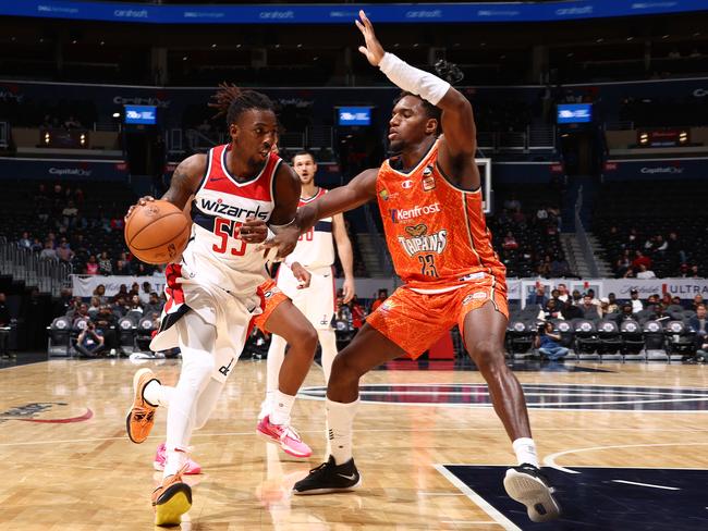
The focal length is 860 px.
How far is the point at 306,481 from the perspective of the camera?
4.82 meters

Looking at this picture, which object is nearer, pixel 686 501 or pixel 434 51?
pixel 686 501

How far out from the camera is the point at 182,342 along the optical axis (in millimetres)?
4531

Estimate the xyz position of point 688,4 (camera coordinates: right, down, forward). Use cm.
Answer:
(1112, -866, 2848)

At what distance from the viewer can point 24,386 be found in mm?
11094

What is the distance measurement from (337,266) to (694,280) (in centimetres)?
934

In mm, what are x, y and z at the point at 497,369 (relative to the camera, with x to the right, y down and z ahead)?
(679, 493, 4066)

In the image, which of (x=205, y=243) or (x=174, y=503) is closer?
(x=174, y=503)

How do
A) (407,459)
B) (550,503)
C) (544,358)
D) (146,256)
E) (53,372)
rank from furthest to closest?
(544,358)
(53,372)
(407,459)
(146,256)
(550,503)

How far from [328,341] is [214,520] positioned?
3.43 meters

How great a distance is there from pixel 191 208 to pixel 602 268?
23.0 m

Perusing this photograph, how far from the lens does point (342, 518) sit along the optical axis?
418 centimetres

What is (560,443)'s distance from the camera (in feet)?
21.5

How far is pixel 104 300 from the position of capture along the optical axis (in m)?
19.1

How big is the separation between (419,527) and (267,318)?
87.3 inches

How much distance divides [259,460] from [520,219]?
23736 millimetres

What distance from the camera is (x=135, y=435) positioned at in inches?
196

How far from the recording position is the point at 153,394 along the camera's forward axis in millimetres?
4871

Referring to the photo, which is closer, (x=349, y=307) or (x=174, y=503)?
(x=174, y=503)

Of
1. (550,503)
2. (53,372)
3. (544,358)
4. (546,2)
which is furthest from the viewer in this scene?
(546,2)

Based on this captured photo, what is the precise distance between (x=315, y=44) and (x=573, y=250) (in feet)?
43.6

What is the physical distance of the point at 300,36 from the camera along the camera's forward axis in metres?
33.2

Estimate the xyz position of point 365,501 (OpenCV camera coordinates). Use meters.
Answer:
(0.06, 1.26, 4.59)
